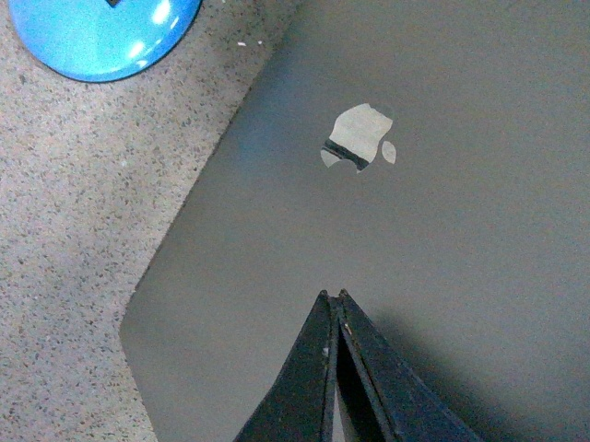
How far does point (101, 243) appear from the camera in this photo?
23.4 centimetres

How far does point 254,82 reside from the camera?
224 millimetres

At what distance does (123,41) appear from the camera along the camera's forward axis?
231 mm

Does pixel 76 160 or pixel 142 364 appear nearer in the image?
pixel 142 364

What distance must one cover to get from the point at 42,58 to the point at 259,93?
15.4 centimetres

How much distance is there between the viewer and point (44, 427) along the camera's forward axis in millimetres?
227

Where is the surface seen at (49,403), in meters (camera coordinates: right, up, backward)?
(-0.153, -0.111, -0.228)

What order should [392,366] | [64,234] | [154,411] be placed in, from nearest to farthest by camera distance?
[392,366] → [154,411] → [64,234]

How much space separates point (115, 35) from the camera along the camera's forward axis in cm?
23.0

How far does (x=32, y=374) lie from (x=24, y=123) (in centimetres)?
16.8

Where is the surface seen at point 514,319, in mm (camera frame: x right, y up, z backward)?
(52, -22, -86)

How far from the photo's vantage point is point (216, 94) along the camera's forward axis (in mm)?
233

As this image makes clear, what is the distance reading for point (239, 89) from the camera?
0.23 meters

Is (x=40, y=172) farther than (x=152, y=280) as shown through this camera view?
Yes

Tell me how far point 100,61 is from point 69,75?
27 millimetres

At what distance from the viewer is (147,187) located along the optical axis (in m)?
0.23
